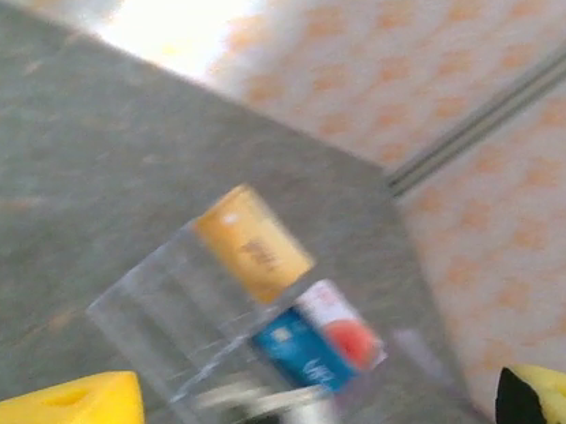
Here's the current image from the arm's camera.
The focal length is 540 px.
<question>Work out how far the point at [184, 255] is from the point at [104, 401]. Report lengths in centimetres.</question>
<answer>My estimate is 38.2 centimetres.</answer>
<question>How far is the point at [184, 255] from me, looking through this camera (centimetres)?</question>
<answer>Roughly 45.9 centimetres.</answer>
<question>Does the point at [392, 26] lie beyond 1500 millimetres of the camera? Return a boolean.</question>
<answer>false</answer>
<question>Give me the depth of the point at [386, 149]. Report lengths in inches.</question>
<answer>35.5 inches, roughly.</answer>
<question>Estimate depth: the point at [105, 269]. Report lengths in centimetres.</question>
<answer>About 45.9 centimetres from the camera.</answer>
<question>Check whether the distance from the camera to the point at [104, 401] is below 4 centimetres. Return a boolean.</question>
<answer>false</answer>
